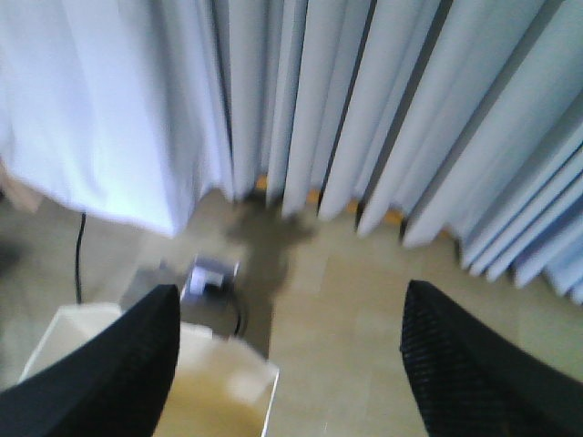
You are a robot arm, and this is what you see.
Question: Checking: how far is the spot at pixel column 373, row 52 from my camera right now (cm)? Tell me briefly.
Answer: 78.1 cm from the camera.

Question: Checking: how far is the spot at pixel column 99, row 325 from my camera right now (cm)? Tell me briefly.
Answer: 65.0 cm from the camera.

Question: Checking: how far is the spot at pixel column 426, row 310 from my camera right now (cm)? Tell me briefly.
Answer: 10.1 cm from the camera.

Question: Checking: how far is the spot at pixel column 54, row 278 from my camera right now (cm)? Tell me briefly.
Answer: 112.7 cm from the camera.

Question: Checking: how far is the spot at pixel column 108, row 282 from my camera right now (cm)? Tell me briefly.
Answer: 113.4 cm from the camera.

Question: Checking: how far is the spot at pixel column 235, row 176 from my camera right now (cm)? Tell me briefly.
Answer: 115.3 cm from the camera.

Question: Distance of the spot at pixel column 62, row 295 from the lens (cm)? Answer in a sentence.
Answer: The depth is 110.6 cm.

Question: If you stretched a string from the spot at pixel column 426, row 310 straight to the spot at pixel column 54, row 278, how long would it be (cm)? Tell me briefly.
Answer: Estimated: 120.9 cm.

